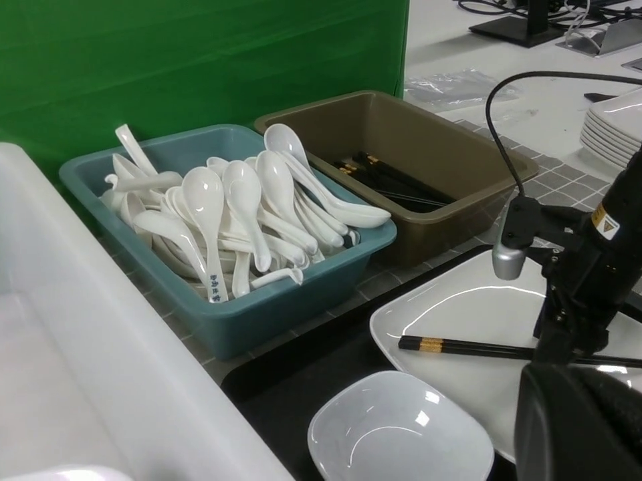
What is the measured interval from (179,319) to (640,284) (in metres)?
0.52

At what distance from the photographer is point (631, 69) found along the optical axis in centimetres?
139.7

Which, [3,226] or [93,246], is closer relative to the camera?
[93,246]

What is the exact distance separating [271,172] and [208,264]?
14.6 cm

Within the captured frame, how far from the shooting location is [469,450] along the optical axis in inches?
17.95

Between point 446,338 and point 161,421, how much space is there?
1.010ft

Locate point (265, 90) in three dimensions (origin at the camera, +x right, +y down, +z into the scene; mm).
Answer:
(-74, -200, 811)

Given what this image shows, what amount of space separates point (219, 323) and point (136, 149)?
0.28 m

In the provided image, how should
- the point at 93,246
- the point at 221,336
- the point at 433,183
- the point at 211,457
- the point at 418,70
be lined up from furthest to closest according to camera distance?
the point at 418,70 > the point at 433,183 > the point at 221,336 > the point at 93,246 > the point at 211,457

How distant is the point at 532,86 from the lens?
125.3 centimetres

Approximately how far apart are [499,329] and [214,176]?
32.4cm

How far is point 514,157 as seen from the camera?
761 millimetres

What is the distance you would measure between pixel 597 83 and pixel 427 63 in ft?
1.19

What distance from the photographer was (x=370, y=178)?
0.85m

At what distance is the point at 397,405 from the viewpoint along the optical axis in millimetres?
501

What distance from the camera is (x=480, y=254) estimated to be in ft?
2.27

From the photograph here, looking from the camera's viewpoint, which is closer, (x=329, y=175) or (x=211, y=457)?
(x=211, y=457)

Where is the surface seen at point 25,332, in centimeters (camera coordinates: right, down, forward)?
(-27.4, 8.6, 57.2)

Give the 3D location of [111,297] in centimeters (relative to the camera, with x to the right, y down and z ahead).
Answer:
(-13.7, 3.7, 40.0)

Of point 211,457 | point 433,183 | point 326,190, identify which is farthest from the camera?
point 433,183

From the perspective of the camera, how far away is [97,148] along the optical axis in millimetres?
694

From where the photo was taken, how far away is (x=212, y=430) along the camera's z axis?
31.9 cm

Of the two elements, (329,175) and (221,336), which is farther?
(329,175)
